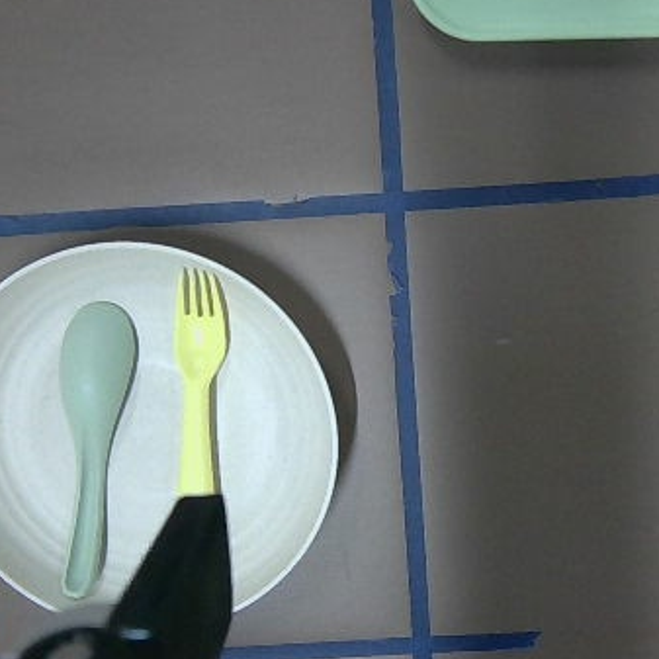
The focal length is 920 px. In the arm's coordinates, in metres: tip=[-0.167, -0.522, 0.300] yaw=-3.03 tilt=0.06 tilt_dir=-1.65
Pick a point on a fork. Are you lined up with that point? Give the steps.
Fork: pixel (198, 298)
Spot straight below the gripper: (464, 287)
Error right in the image ≈ -0.131 m
Error up in the image ≈ -0.001 m
Image right, in the arm's axes = (cos(yaw), sin(yaw)) = (cos(-3.03), sin(-3.03)) = (-0.994, -0.111)
Image up, in the arm's axes = (-sin(yaw), cos(yaw)) = (0.111, -0.994)
Move = error right × image right + error up × image up = -0.131 × (-0.994, -0.111) + (-0.001) × (0.111, -0.994) = (0.130, 0.016) m
Goal = tip + move = (-0.167, -0.522) + (0.130, 0.016) = (-0.037, -0.506) m
Length of the move = √(0.130² + 0.016²) = 0.131 m
Lined up (within 0.02 m)? 0.131 ≥ 0.02, so no
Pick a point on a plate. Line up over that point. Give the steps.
Plate: pixel (2, 446)
Spot straight below the gripper: (464, 287)
Error right in the image ≈ -0.237 m
Error up in the image ≈ -0.077 m
Image right, in the arm's axes = (cos(yaw), sin(yaw)) = (cos(-3.03), sin(-3.03)) = (-0.994, -0.111)
Image up, in the arm's axes = (-sin(yaw), cos(yaw)) = (0.111, -0.994)
Move = error right × image right + error up × image up = -0.237 × (-0.994, -0.111) + (-0.077) × (0.111, -0.994) = (0.227, 0.103) m
Goal = tip + move = (-0.167, -0.522) + (0.227, 0.103) = (0.060, -0.419) m
Length of the move = √(0.227² + 0.103²) = 0.249 m
Lined up before moving (within 0.02 m)? 0.249 ≥ 0.02, so no
